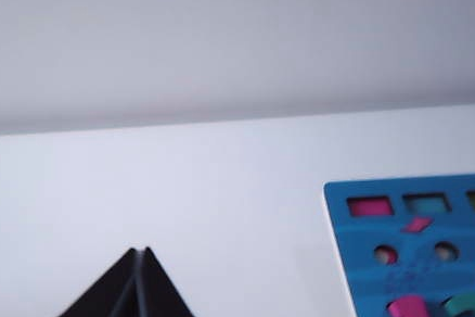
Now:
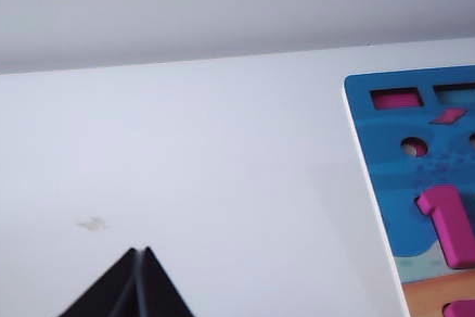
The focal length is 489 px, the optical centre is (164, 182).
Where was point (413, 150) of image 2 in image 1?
[385, 257]
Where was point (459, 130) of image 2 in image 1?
[425, 239]
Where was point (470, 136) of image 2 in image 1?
[435, 245]
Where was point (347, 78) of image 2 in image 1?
[326, 185]
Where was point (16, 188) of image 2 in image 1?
[25, 269]
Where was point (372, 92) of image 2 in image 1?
[348, 200]
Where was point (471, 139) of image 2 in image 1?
[436, 248]
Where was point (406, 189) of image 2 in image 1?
[378, 295]
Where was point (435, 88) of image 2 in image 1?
[404, 197]
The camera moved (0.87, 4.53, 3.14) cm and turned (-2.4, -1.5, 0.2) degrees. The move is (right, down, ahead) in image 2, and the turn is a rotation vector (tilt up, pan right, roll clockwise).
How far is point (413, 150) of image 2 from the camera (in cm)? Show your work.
Same point in image 1: (385, 257)
Lens distortion: small
With the camera's turn undone = (385, 257) rotated by (2.4, 1.5, -0.2) degrees = (400, 236)
Shift in y = 236 - 150 = 86 px
Pixels from centre = 236 - 182 = 54 px
Depth = (focal length × move down - pixels from centre × move ahead) / shift = (489 × 4.53 - 54 × 3.14) / 86 = (2215.17 - 169.56) / 86 = 2045.61 / 86 = 23.8 cm
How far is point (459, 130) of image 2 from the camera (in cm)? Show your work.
Same point in image 1: (425, 239)
Lens distortion: small
With the camera's turn undone = (425, 239) rotated by (2.4, 1.5, -0.2) degrees = (441, 218)
Shift in y = 218 - 130 = 88 px
Pixels from centre = 218 - 182 = 36 px
Depth = (focal length × move down - pixels from centre × move ahead) / shift = (489 × 4.53 - 36 × 3.14) / 88 = (2215.17 - 113.04) / 88 = 2102.13 / 88 = 23.9 cm
